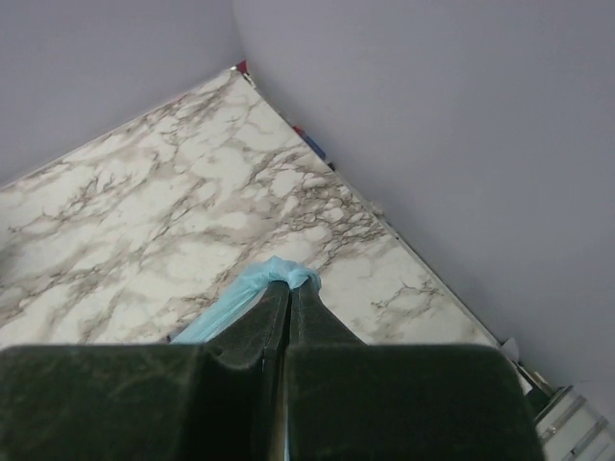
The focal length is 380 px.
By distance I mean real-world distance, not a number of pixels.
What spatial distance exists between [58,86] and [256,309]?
631 mm

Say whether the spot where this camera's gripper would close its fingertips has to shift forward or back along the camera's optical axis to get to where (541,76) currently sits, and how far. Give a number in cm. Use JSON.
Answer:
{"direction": "forward", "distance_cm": 12.8}

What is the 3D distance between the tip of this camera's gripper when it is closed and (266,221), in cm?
42.6

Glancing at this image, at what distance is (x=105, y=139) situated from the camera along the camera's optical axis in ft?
2.127

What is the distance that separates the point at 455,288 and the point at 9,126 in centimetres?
69.7

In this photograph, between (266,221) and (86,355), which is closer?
(86,355)

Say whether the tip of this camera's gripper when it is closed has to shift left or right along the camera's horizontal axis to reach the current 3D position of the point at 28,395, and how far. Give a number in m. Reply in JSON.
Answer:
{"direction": "left", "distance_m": 0.018}

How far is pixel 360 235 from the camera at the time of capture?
556 mm

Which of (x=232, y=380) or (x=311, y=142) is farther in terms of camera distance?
(x=311, y=142)

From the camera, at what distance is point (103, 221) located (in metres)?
0.577

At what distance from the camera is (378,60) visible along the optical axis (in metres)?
0.417

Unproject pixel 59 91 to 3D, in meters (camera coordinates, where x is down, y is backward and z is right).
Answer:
(-0.214, -0.565, -0.381)

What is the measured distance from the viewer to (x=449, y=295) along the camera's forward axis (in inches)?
20.29

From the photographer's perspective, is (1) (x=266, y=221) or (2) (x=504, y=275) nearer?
(2) (x=504, y=275)

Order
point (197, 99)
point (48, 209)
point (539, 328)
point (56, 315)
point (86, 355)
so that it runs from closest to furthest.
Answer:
point (86, 355) → point (539, 328) → point (56, 315) → point (48, 209) → point (197, 99)

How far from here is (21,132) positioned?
0.575 metres

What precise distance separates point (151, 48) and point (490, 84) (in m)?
0.528

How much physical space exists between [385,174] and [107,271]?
1.393 feet

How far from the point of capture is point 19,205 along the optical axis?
1.946 ft

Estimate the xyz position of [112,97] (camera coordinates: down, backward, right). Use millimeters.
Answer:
(-226, -625, -330)

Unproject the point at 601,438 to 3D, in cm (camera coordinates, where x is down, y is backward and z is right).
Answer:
(23.8, -43.1, 33.6)

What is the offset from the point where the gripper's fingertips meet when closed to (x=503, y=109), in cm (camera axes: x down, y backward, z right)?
(-12.6, -17.2, 17.2)

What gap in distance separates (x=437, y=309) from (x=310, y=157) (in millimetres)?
306

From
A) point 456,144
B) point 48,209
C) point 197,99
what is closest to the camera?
point 456,144

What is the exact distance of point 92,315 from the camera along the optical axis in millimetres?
512

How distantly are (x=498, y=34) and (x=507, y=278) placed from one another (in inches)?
10.71

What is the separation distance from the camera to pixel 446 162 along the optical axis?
1.373 ft
